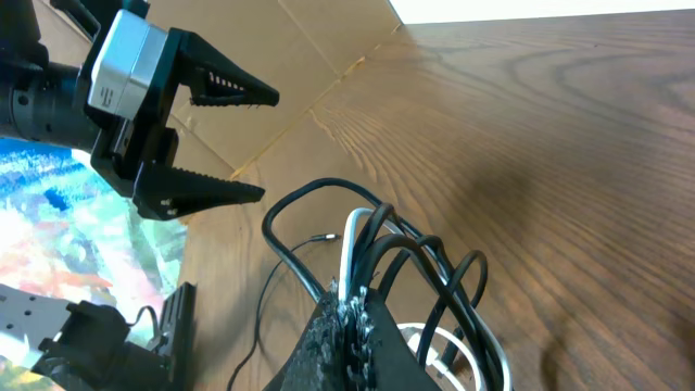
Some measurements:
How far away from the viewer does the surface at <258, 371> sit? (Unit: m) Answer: 0.404 m
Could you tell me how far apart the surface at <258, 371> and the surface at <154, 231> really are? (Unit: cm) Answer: 72.6 cm
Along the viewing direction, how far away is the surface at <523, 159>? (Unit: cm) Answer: 36.3 cm
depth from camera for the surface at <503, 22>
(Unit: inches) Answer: 23.1 in
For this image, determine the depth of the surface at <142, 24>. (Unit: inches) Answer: 7.1 in
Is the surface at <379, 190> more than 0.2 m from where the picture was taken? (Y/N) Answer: Y
